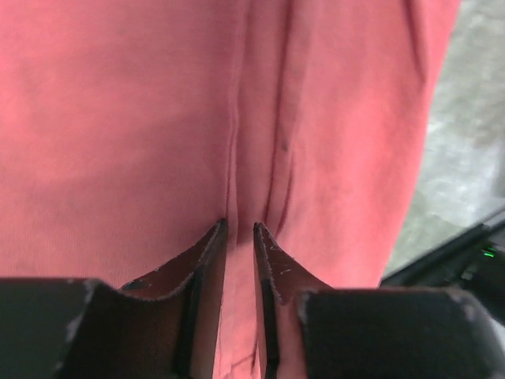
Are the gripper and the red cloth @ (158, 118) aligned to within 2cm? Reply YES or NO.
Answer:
NO
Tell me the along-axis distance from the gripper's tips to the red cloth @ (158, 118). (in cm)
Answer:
1.3cm
